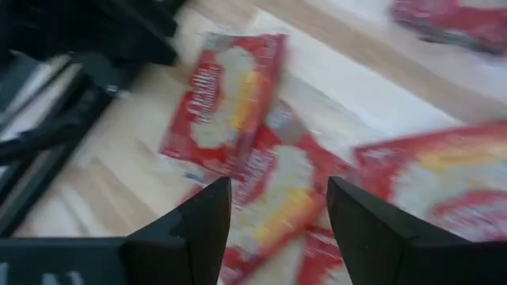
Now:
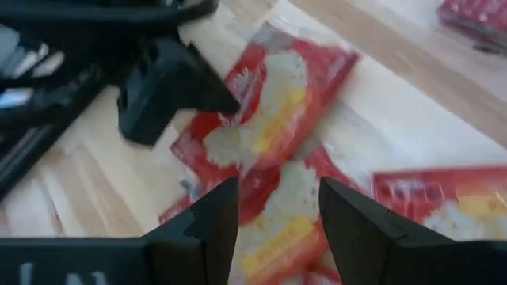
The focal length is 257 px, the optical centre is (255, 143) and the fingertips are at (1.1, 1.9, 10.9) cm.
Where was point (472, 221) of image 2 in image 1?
[431, 173]
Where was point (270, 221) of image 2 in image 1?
[272, 195]
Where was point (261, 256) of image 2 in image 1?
[268, 225]
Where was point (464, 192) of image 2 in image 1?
[423, 153]
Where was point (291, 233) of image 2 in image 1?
[292, 204]
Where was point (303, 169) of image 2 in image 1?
[295, 151]
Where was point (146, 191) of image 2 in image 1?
[160, 187]
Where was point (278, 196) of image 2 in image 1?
[276, 175]
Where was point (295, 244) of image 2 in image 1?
[295, 212]
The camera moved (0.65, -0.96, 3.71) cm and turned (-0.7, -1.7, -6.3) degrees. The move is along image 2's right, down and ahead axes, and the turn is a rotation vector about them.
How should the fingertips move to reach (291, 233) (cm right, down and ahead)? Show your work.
Same point in image 1: (292, 204)
Lens distortion: small
With the camera's turn undone = (292, 204) rotated by (0.7, 1.7, 6.3) degrees = (293, 205)
Disparity in y = 205 − 233 = -28 px
Pixels from centre = 205 − 143 = 62 px
Depth = (focal length × move down − pixels from centre × move ahead) / disparity = (257 × (-0.96) − 62 × 3.71) / (-28) = (-246.72 − 230.02) / (-28) = -476.74 / (-28) = 17.0 cm
Right of the camera = (x − centre x) × depth / focal length = (291 − 255) × 17.0 / 257 = 2.4 cm
Down from the camera = (y − centre y) × depth / focal length = (233 − 143) × 17.0 / 257 = 6.0 cm
Offset = (right, down, depth) − fingertips = (2.4, 6.0, 17.0) − (1.1, 1.9, 10.9) = (1.3, 4.1, 6.1) cm
Would closing now pinch that exact spot? no
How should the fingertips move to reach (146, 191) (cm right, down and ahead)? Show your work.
Same point in image 1: (160, 187)
Lens distortion: small
With the camera's turn undone = (160, 187) rotated by (0.7, 1.7, 6.3) degrees = (165, 173)
Disparity in x = 165 − 146 = 19 px
Pixels from centre = 165 − 255 = -90 px
Depth = (focal length × move right − pixels from centre × move ahead) / disparity = (257 × 0.65 − (-90) × 3.71) / 19 = (167.05 − (-333.9)) / 19 = 500.95 / 19 = 26.4 cm
Right of the camera = (x − centre x) × depth / focal length = (146 − 255) × 26.4 / 257 = -11.2 cm
Down from the camera = (y − centre y) × depth / focal length = (191 − 143) × 26.4 / 257 = 4.9 cm
Offset = (right, down, depth) − fingertips = (-11.2, 4.9, 26.4) − (1.1, 1.9, 10.9) = (-12.3, 3.0, 15.5) cm
Would closing now pinch that exact spot? no
